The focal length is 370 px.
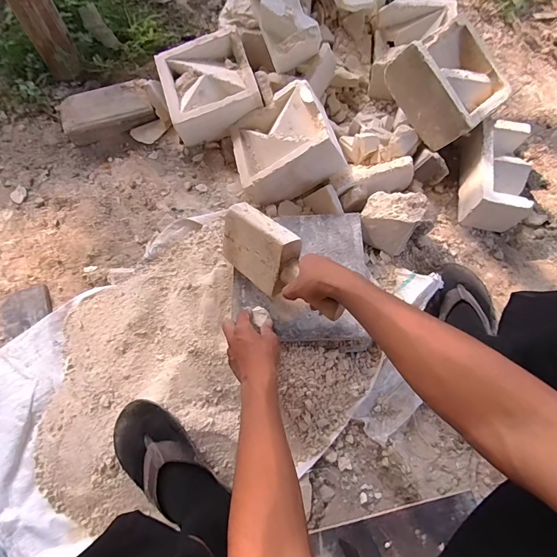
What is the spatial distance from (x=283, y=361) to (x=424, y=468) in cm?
30.0

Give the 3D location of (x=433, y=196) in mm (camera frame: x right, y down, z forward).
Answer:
(348, -184, 821)

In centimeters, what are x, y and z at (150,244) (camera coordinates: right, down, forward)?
(-26.5, -7.1, 75.5)

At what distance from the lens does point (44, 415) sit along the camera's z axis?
0.651 meters

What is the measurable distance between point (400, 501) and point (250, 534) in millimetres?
404

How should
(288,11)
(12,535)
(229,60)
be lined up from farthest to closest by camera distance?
1. (229,60)
2. (288,11)
3. (12,535)

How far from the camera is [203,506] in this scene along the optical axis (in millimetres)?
530

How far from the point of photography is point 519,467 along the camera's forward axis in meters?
0.274

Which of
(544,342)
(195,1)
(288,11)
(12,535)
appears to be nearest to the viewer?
(544,342)

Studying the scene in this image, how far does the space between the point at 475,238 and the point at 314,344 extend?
423 millimetres

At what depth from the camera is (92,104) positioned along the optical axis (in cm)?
85.9

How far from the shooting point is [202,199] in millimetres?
807

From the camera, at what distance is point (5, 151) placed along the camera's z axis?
90.1 cm

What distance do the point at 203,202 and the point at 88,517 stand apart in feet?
2.004

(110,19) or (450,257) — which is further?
(110,19)

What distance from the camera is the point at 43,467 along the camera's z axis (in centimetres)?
61.7

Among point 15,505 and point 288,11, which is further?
point 288,11

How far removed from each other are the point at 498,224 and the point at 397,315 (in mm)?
543

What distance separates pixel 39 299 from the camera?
74.3 centimetres

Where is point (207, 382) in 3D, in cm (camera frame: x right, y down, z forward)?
(-12.0, 17.5, 61.7)

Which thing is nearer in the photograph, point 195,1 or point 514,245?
point 514,245

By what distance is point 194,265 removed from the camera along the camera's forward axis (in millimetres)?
708

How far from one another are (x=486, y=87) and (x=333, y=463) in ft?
2.649
